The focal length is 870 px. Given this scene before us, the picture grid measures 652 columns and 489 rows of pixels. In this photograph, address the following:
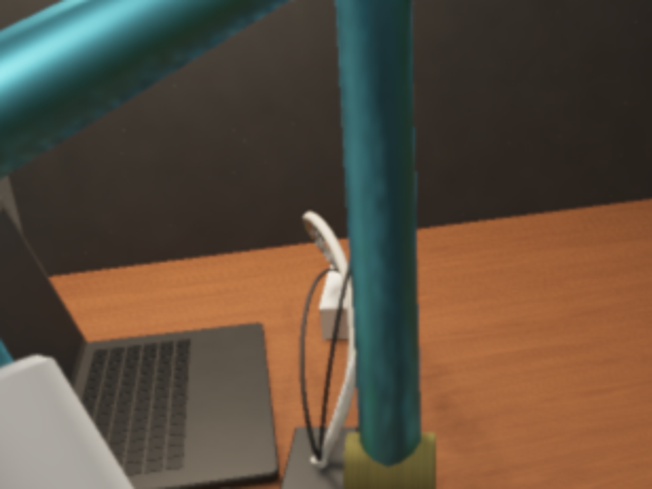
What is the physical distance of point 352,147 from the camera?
49.6 cm

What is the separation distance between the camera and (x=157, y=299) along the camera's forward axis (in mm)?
1196

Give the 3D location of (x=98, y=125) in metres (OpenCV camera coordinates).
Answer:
(-0.309, -0.160, 1.235)

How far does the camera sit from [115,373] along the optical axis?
98.4 cm

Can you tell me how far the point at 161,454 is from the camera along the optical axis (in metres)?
0.829

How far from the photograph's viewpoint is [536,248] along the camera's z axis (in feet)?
4.159

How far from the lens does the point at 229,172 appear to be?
128.9 cm

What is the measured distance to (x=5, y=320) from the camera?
2.845 feet

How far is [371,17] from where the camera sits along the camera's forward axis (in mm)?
471

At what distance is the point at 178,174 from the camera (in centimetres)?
127.7
